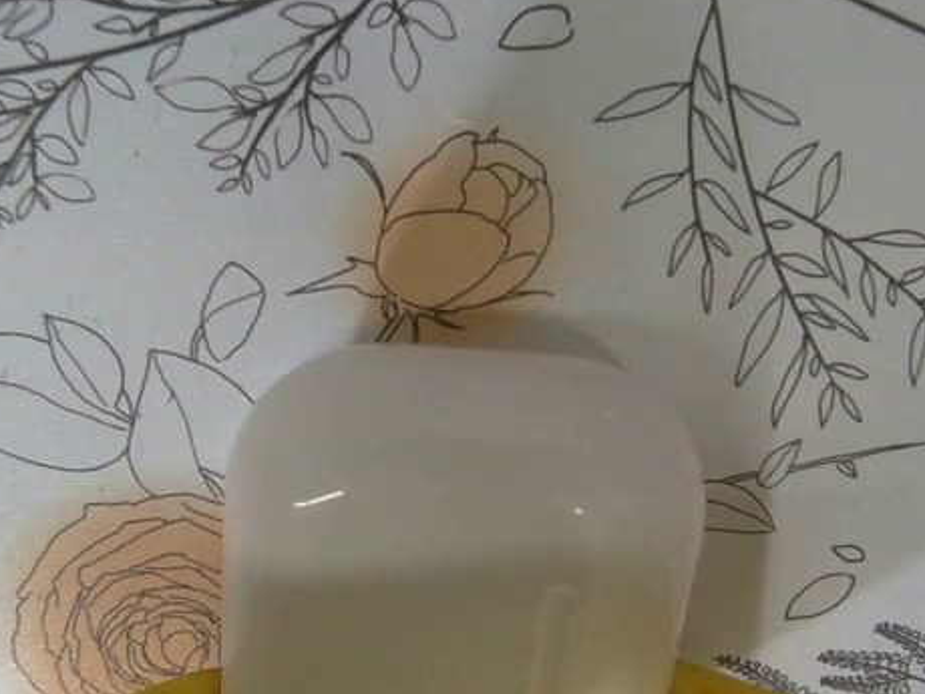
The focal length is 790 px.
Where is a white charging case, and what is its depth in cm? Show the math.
Pixel: (465, 528)
Endpoints: (226, 614), (680, 623)
Apparent span = sqrt((680 - 226)**2 + (623 - 614)**2) = 454 px
Actual span ~ 4.2 cm
Distance from the camera = focal length * actual span / apparent span = 790 * 4.2 / 454 = 7.3 cm
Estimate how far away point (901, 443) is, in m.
0.086
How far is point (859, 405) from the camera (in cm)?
8.5
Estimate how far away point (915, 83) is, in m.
0.075
